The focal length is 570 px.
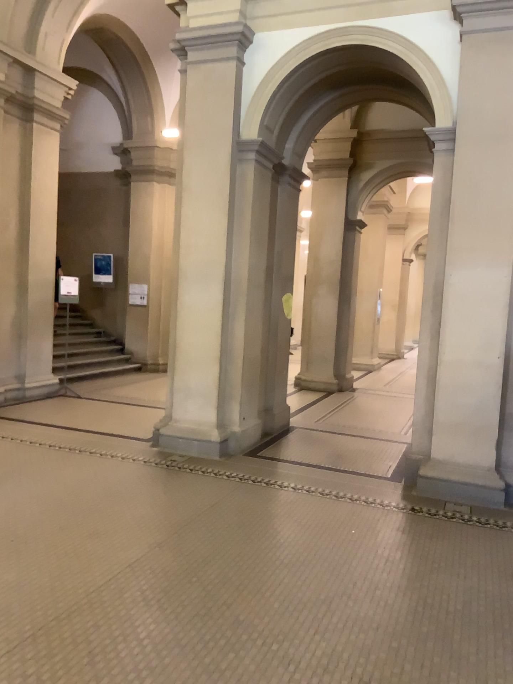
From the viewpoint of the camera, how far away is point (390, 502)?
4605 mm

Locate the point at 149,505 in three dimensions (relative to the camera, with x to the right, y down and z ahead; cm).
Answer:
(-79, 128, 430)

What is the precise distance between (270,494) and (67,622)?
7.06ft

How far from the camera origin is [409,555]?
3.70 meters

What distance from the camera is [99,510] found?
13.6 ft

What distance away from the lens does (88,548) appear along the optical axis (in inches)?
140

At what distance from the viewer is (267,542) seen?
12.4ft

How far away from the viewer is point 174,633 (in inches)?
107

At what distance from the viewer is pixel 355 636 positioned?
2791mm

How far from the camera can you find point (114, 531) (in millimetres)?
3803

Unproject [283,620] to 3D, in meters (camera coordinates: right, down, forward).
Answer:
(0.14, 1.44, 2.89)

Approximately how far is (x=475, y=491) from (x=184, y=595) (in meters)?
2.69

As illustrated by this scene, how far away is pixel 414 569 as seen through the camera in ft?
11.5

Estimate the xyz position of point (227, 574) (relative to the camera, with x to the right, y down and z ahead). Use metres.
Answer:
(-0.16, 1.39, 3.31)
